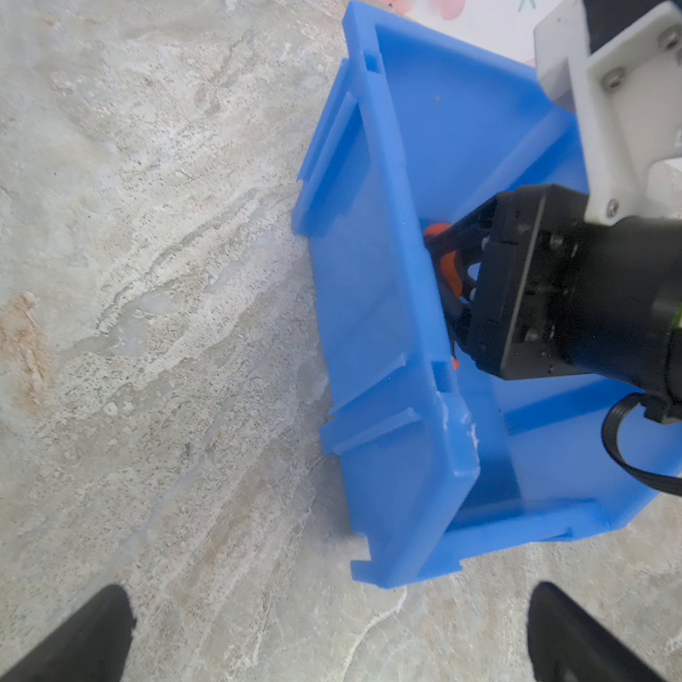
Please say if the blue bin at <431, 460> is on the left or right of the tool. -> right
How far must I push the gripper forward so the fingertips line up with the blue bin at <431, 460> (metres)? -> 0.048 metres
